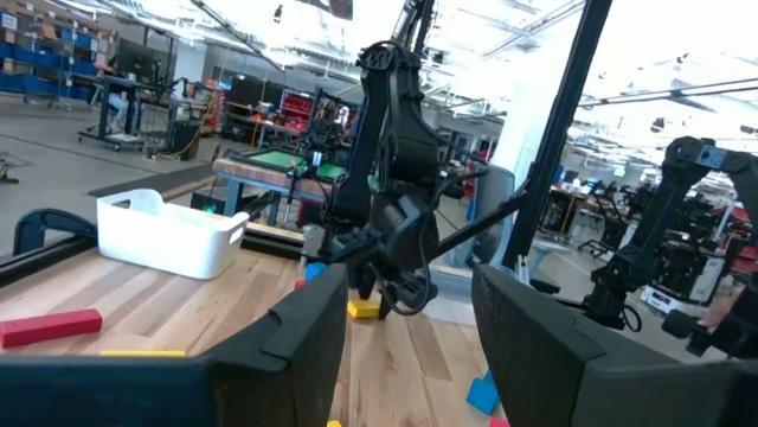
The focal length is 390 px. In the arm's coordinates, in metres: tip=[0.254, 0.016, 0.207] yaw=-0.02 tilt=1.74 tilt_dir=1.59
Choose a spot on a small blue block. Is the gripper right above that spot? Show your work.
Small blue block: pixel (482, 397)
Spot straight below the gripper: below the picture
Error right in the picture ≈ 0.156 m
Error up in the picture ≈ 0.285 m
Picture right, in the arm's axes = (cos(yaw), sin(yaw)) = (cos(-0.02), sin(-0.02)) = (1.000, -0.020)
Picture up, in the arm's axes = (-sin(yaw), cos(yaw)) = (0.020, 1.000)
Move = error right * picture right + error up * picture up = 0.156 * (1.000, -0.020) + 0.285 * (0.020, 1.000) = (0.162, 0.282) m
Target = tip + move = (0.254, 0.016) + (0.162, 0.282) = (0.416, 0.298) m
Distance to move = sqrt(0.162^2 + 0.282^2) = 0.325 m
Lined up (within 0.02 m)? 0.325 >= 0.02, so no
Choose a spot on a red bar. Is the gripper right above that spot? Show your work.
Red bar: pixel (32, 330)
Spot straight below the gripper: below the picture
Error right in the picture ≈ -0.300 m
Error up in the picture ≈ 0.228 m
Picture right, in the arm's axes = (cos(yaw), sin(yaw)) = (cos(-0.02), sin(-0.02)) = (1.000, -0.020)
Picture up, in the arm's axes = (-sin(yaw), cos(yaw)) = (0.020, 1.000)
Move = error right * picture right + error up * picture up = -0.300 * (1.000, -0.020) + 0.228 * (0.020, 1.000) = (-0.295, 0.234) m
Target = tip + move = (0.254, 0.016) + (-0.295, 0.234) = (-0.041, 0.250) m
Distance to move = sqrt((-0.295)^2 + 0.234^2) = 0.377 m
Lined up (within 0.02 m)? 0.377 >= 0.02, so no
